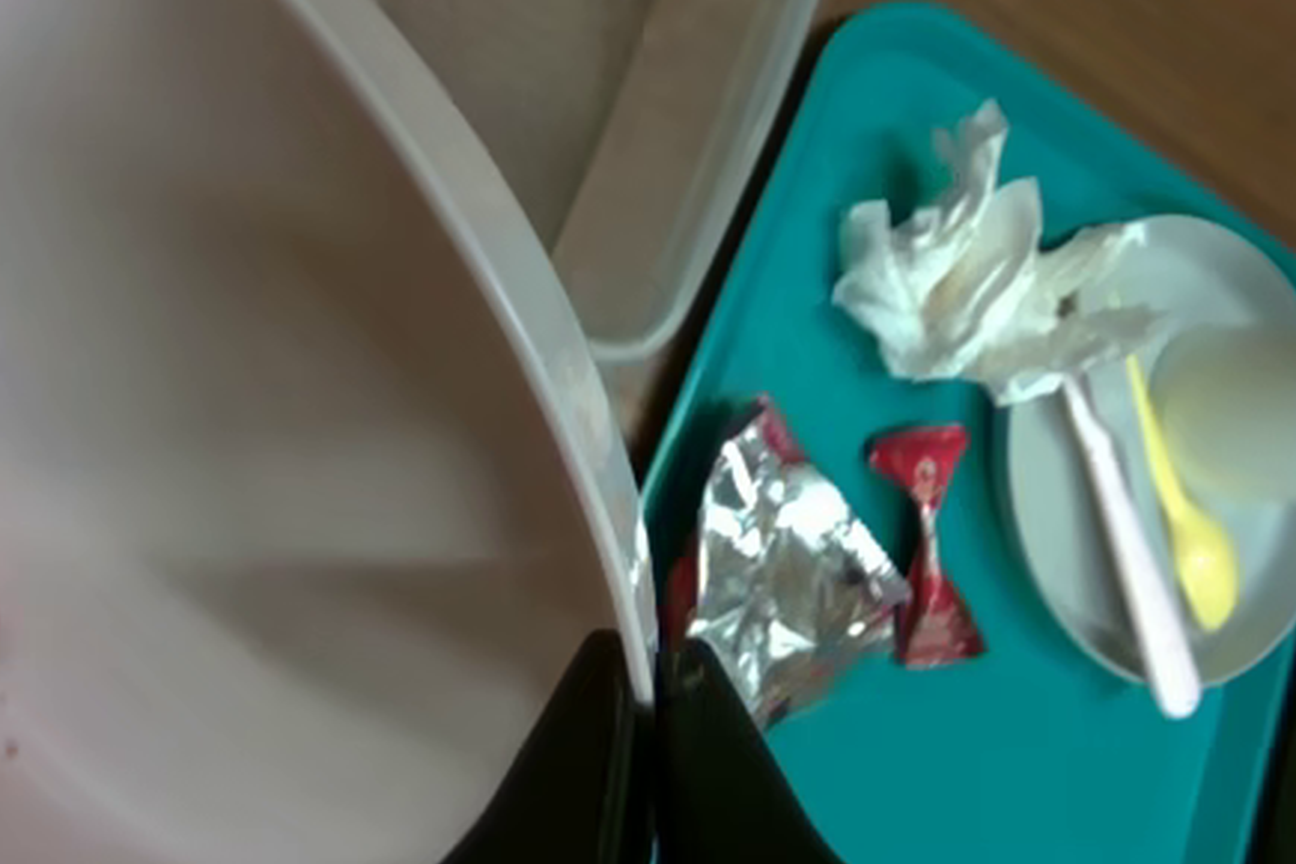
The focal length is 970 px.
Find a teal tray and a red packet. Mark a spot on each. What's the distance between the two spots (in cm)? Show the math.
Teal tray: pixel (996, 761), depth ≈ 36.2 cm
Red packet: pixel (913, 454), depth ≈ 33.6 cm
Offset in the image plane ≈ 12.5 cm
Depth offset = 36.2 − 33.6 = 2.6 cm
Straight-line distance = √(offset in the image plane² + depth offset²) = √(12.5² + 2.6²) = 12.8 cm
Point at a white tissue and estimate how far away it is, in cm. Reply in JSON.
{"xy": [951, 287], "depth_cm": 32.2}
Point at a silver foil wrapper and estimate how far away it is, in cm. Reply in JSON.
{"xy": [793, 582], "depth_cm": 31.1}
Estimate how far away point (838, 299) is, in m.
0.341
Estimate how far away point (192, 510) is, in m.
0.129
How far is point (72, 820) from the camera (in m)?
0.145
